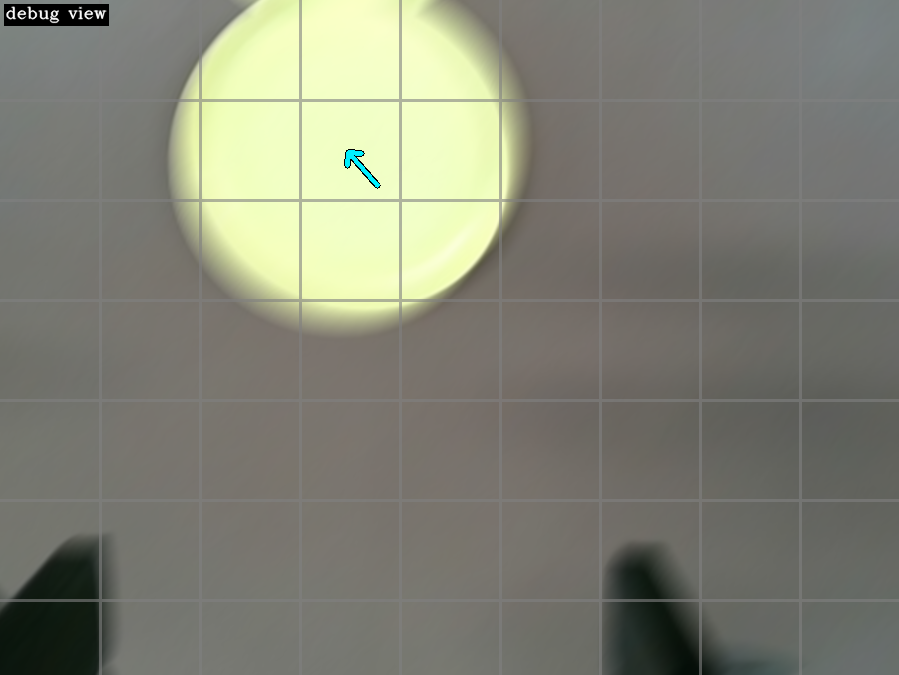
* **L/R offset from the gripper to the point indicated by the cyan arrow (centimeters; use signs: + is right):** -2.9
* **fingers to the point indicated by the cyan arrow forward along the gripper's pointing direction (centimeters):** 33.3
